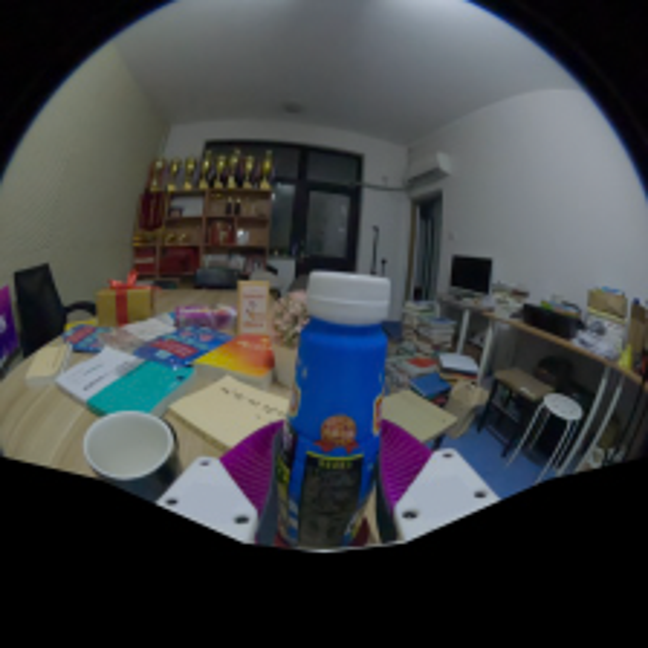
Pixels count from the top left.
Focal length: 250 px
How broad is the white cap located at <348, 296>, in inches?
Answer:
0.7 inches.
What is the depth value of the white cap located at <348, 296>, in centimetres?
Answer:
9.4 centimetres.
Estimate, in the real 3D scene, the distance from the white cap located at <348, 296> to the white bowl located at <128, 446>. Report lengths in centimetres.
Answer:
19.6 centimetres.
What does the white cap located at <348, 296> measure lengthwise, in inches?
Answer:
1.3 inches.
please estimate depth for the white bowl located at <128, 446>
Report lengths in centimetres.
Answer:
12.9 centimetres.
